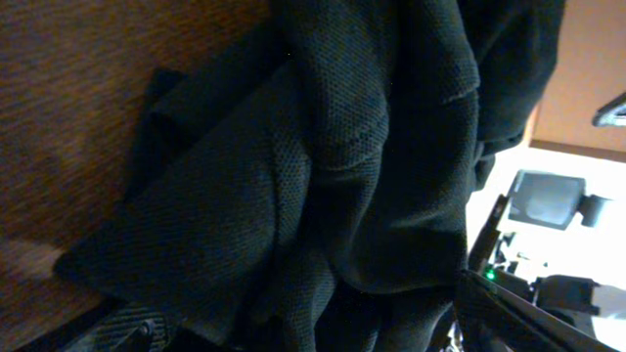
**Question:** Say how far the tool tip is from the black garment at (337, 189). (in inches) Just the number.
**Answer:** 1.4

